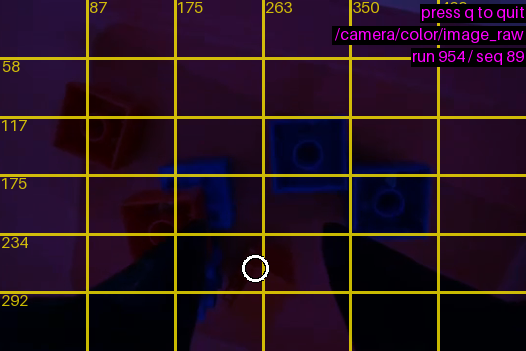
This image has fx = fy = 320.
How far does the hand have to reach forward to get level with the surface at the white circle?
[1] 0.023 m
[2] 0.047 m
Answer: 1
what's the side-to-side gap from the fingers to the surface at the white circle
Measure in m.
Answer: 0.003 m to the left
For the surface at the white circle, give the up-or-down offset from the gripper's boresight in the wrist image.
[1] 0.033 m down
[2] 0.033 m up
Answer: 1
